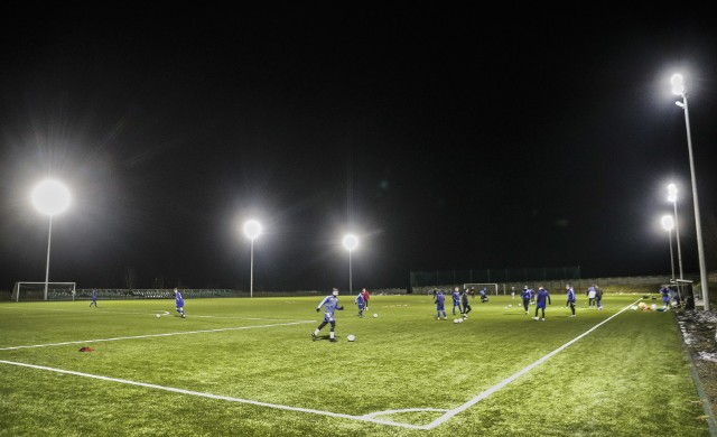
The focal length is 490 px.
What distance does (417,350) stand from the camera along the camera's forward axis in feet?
48.1

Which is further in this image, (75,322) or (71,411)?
(75,322)

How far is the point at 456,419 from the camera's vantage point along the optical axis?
7.02 meters

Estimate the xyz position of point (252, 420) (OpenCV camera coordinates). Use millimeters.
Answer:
(-1534, 2931, 7047)

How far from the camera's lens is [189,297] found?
252ft

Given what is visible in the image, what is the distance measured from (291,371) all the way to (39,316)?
86.3ft

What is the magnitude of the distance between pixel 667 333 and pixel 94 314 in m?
33.1

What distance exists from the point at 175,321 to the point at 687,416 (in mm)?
24578

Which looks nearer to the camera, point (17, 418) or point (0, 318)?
point (17, 418)

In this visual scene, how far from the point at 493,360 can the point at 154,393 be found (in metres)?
8.18

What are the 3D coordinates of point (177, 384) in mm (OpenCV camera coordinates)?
(-3584, 3296, 9633)

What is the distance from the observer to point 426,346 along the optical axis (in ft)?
50.7

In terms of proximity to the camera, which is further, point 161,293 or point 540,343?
point 161,293

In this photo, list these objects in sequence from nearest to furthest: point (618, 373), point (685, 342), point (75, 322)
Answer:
point (618, 373) < point (685, 342) < point (75, 322)

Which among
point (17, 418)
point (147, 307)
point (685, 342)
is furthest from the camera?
point (147, 307)

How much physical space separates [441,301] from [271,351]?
47.0 feet

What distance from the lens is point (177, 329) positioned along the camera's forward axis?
21.2m

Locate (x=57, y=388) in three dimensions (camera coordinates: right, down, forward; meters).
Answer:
(-5.74, 3.24, 9.27)

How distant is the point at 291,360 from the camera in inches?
500

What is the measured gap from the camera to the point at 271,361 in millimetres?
12500

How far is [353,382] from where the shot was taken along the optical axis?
32.1ft

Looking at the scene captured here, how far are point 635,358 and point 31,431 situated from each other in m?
13.2

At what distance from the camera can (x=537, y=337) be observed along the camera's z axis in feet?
58.5
